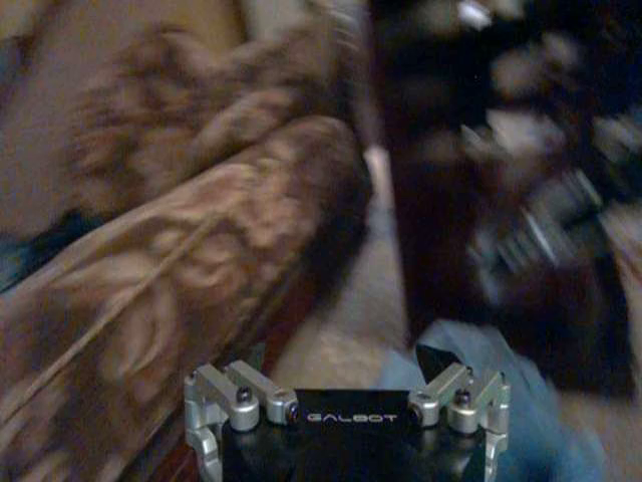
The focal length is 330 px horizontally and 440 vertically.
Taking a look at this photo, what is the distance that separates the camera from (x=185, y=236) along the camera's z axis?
0.606m

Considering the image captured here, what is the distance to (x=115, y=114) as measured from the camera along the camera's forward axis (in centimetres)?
114.2

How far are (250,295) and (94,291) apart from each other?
27.1 cm

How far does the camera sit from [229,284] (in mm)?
643

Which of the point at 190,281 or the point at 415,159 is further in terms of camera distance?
the point at 415,159

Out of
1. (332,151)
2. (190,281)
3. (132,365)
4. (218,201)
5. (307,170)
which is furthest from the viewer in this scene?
(332,151)

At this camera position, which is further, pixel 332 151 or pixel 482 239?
pixel 332 151

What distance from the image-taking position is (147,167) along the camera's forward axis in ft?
3.792

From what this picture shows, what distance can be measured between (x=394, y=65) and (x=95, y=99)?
111.5cm

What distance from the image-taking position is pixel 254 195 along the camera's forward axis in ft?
2.454

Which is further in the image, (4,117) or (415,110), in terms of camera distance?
(4,117)

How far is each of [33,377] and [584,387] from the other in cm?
94.6

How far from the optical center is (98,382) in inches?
17.97

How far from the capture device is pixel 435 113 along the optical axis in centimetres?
68.7

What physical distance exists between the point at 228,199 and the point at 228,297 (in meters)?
0.170

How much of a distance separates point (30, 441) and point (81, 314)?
12.6cm

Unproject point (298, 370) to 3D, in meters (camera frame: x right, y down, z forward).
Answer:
(-0.082, 0.277, 0.966)

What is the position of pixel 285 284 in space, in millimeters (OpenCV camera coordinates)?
(-95, 69, 765)

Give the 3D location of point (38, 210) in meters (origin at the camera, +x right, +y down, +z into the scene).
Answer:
(-0.952, -0.086, 1.073)

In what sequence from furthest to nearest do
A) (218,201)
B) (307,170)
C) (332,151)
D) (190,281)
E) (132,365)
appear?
(332,151)
(307,170)
(218,201)
(190,281)
(132,365)

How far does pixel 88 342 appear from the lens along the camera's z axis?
45.5 centimetres

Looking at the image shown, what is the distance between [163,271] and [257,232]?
0.700 feet

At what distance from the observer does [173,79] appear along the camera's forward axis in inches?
47.58
